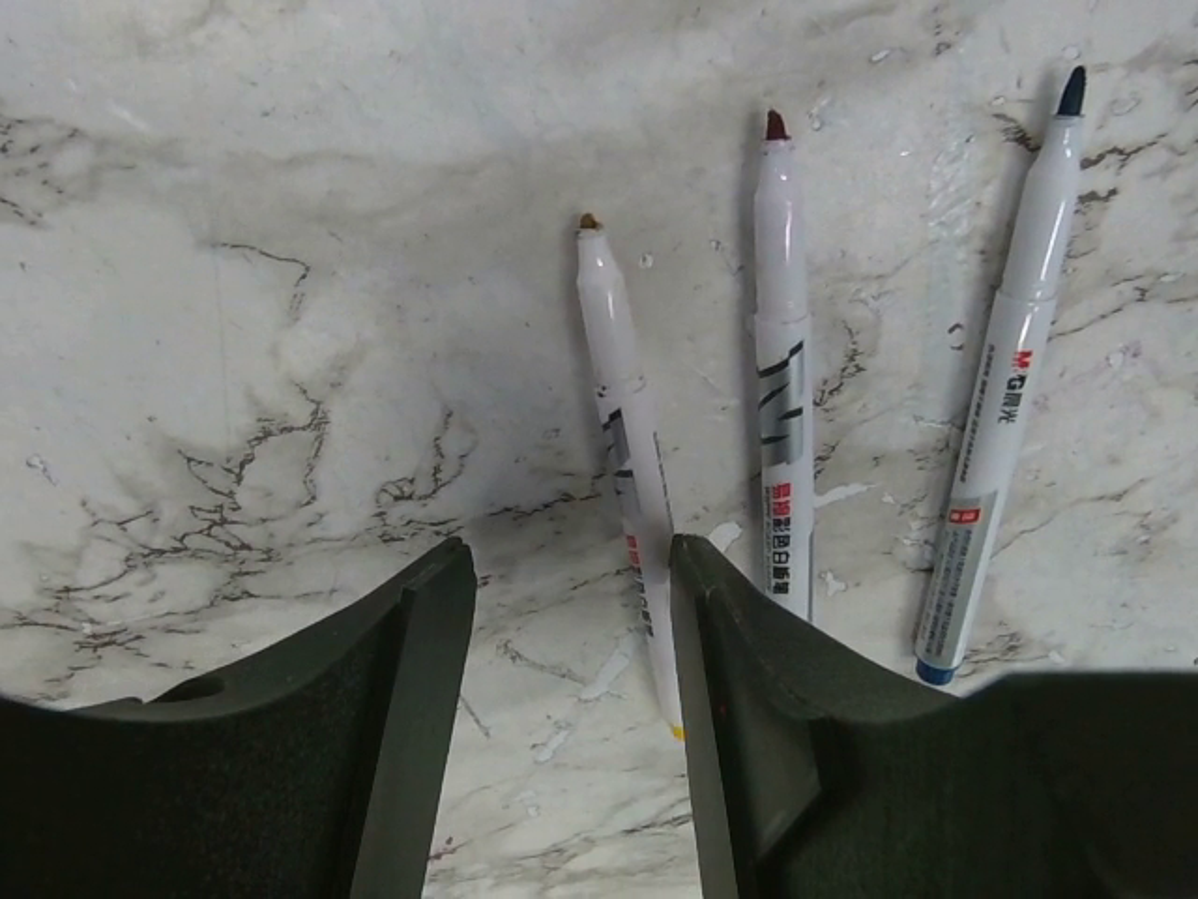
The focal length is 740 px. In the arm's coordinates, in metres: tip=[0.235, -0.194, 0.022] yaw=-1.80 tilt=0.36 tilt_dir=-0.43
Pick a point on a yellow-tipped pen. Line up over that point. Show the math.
Yellow-tipped pen: pixel (628, 431)
Going straight down, the gripper lands at: (568, 525)
Gap right in the picture ~ 0.012 m
Gap up in the picture ~ 0.025 m
Picture right, in the arm's axes = (cos(yaw), sin(yaw)) = (cos(-1.80), sin(-1.80)) = (-0.227, -0.974)
Picture up, in the arm's axes = (-sin(yaw), cos(yaw)) = (0.974, -0.227)
Move = gap right * picture right + gap up * picture up = 0.012 * (-0.227, -0.974) + 0.025 * (0.974, -0.227) = (0.022, -0.017) m
New position = tip + move = (0.235, -0.194) + (0.022, -0.017) = (0.257, -0.211) m
Length of the move = sqrt(0.022**2 + (-0.017)**2) = 0.028 m
Lined up before the move (within 0.02 m)? 0.028 >= 0.02, so no
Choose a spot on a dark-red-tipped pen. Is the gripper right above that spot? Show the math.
Dark-red-tipped pen: pixel (783, 375)
Going straight down, the gripper lands at: (568, 525)
Gap right in the picture ~ 0.038 m
Gap up in the picture ~ 0.038 m
Picture right, in the arm's axes = (cos(yaw), sin(yaw)) = (cos(-1.80), sin(-1.80)) = (-0.227, -0.974)
Picture up, in the arm's axes = (-sin(yaw), cos(yaw)) = (0.974, -0.227)
Move = gap right * picture right + gap up * picture up = 0.038 * (-0.227, -0.974) + 0.038 * (0.974, -0.227) = (0.028, -0.046) m
New position = tip + move = (0.235, -0.194) + (0.028, -0.046) = (0.263, -0.240) m
Length of the move = sqrt(0.028**2 + (-0.046)**2) = 0.054 m
Lined up (within 0.02 m)? 0.054 >= 0.02, so no
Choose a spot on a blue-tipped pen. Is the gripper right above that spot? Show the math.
Blue-tipped pen: pixel (1002, 375)
Going straight down, the gripper lands at: (568, 525)
Gap right in the picture ~ 0.081 m
Gap up in the picture ~ 0.036 m
Picture right, in the arm's axes = (cos(yaw), sin(yaw)) = (cos(-1.80), sin(-1.80)) = (-0.227, -0.974)
Picture up, in the arm's axes = (-sin(yaw), cos(yaw)) = (0.974, -0.227)
Move = gap right * picture right + gap up * picture up = 0.081 * (-0.227, -0.974) + 0.036 * (0.974, -0.227) = (0.017, -0.087) m
New position = tip + move = (0.235, -0.194) + (0.017, -0.087) = (0.252, -0.281) m
Length of the move = sqrt(0.017**2 + (-0.087)**2) = 0.089 m
Lined up (within 0.02 m)? 0.089 >= 0.02, so no
